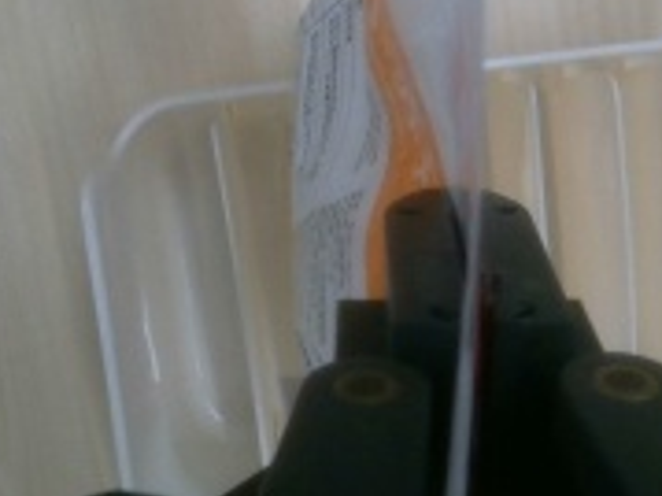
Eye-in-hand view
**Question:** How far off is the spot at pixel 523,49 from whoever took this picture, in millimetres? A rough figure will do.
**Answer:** 318 millimeters

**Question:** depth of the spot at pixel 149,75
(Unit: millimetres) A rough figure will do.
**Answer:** 306 millimeters

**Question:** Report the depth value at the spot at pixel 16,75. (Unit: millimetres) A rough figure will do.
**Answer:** 301 millimeters

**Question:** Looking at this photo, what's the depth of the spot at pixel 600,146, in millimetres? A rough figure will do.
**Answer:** 325 millimeters

